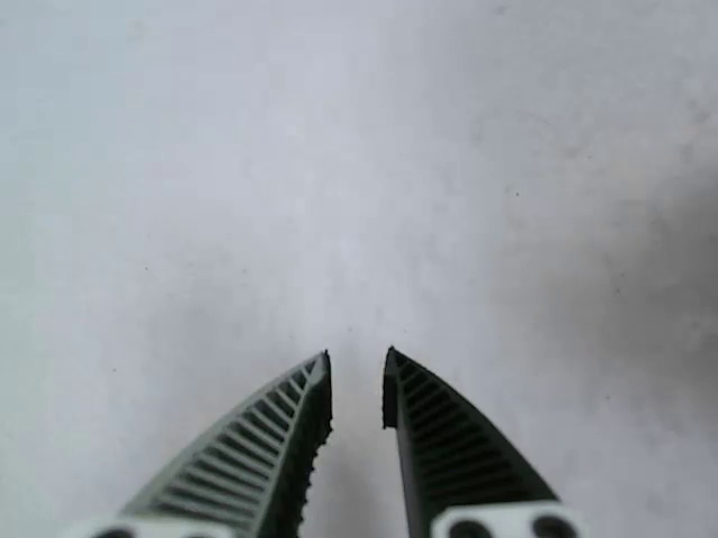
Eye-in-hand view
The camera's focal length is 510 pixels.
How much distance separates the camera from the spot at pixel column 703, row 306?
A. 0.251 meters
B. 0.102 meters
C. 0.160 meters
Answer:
C
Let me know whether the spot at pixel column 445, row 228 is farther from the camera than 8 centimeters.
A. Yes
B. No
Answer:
A
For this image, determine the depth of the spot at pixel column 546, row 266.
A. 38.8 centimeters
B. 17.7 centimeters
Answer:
B
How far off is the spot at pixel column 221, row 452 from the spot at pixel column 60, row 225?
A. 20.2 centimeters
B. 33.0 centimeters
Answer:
A
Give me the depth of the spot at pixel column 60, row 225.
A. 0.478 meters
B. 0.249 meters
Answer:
B
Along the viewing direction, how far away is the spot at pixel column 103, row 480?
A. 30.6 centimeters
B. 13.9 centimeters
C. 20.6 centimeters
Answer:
C
